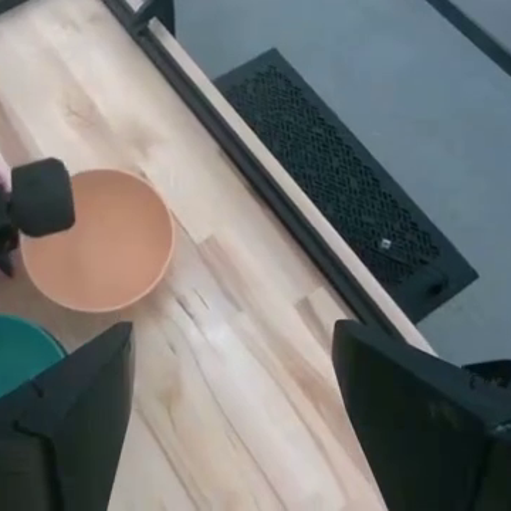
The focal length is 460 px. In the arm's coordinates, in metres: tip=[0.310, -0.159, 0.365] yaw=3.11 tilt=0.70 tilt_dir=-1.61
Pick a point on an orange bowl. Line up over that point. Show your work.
Orange bowl: pixel (98, 237)
Spot straight below the gripper: (198, 400)
Offset right in the picture: about -0.113 m
Offset up in the picture: about 0.175 m
Picture right, in the arm's axes = (cos(yaw), sin(yaw)) = (cos(3.11), sin(3.11)) = (-1.000, 0.032)
Picture up, in the arm's axes = (-sin(yaw), cos(yaw)) = (-0.032, -1.000)
Move = offset right * picture right + offset up * picture up = -0.113 * (-1.000, 0.032) + 0.175 * (-0.032, -1.000) = (0.107, -0.179) m
New position = tip + move = (0.310, -0.159) + (0.107, -0.179) = (0.417, -0.338) m
Distance to move = sqrt(0.107^2 + (-0.179)^2) = 0.209 m
Already lined up (within 0.02 m)? 0.209 >= 0.02, so no
